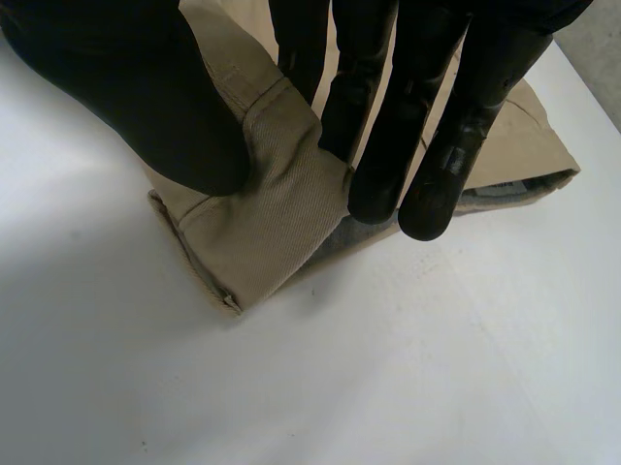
Ranking the point at (32, 264) and the point at (591, 428) by depth, the farther comes out as the point at (591, 428).
Between the point at (83, 307) and the point at (591, 428), the distance is 295 mm.
The camera's distance to the point at (575, 208) is greater than its distance to the point at (95, 245) by 214 mm.
